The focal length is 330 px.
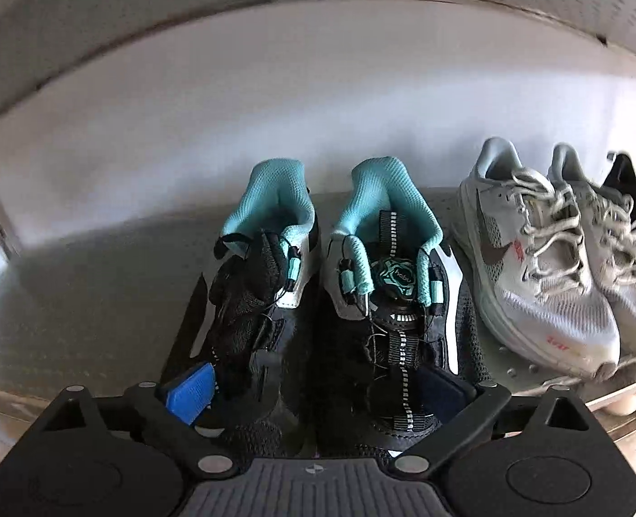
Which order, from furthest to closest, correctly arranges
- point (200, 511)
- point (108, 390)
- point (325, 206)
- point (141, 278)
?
point (325, 206) > point (141, 278) > point (108, 390) > point (200, 511)

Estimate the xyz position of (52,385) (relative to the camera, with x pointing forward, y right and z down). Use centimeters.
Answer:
(21.2, -23.6, 10.6)

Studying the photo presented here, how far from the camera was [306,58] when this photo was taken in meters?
0.340

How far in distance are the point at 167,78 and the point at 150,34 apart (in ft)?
0.213

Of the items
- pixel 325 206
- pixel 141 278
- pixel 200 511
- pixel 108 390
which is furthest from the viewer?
pixel 325 206

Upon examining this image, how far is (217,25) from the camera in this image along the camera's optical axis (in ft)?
1.003

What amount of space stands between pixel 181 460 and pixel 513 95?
0.497 meters

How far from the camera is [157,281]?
31.0cm

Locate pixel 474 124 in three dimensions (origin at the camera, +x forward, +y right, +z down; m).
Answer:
(0.388, 0.208, -0.182)

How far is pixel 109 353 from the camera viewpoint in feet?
0.792

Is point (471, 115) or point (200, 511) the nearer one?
point (200, 511)

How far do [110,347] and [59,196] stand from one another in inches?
13.28

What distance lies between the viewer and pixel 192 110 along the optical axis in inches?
14.53

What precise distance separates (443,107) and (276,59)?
214 millimetres

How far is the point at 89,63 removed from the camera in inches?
11.87

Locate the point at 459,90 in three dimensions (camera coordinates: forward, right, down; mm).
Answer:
(361, 179, -217)

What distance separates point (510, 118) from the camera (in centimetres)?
38.0

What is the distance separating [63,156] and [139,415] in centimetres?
49.5

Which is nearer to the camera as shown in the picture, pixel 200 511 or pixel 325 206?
pixel 200 511

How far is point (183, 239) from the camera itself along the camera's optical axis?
1.191 feet

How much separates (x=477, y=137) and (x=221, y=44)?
1.125 ft

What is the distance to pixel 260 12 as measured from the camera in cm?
30.1

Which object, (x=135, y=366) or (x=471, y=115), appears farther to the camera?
(x=471, y=115)
